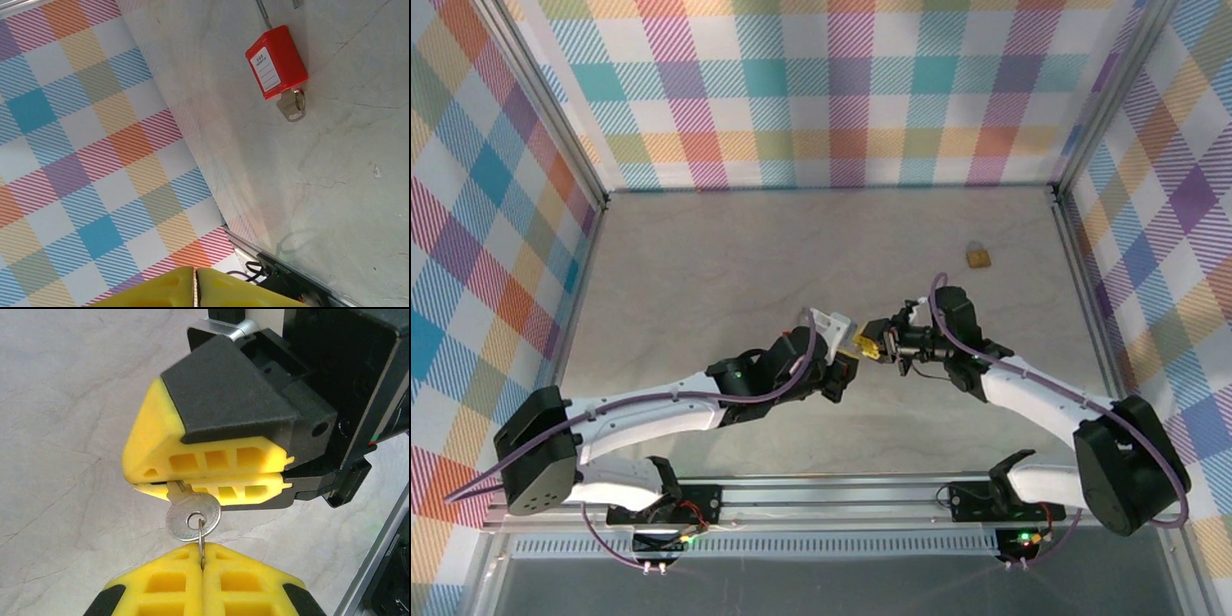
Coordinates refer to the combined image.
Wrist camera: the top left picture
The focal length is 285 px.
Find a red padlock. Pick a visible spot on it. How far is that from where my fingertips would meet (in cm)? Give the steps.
Where the fingertips would meet: pixel (195, 281), depth ~ 9.3 cm
Red padlock: pixel (275, 61), depth ~ 21.4 cm
Ahead = object depth - fingertip depth = 21.4 - 9.3 = 12.1 cm
Right of the fingertips ~ 6.3 cm
Down from the fingertips ~ -12.0 cm
Total distance = sqrt(ahead**2 + right**2 + down**2) = sqrt(12.1**2 + 6.3**2 + (-12.0)**2) = 18.2 cm
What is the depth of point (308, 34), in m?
0.198
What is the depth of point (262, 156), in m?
0.356
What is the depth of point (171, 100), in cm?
62.2
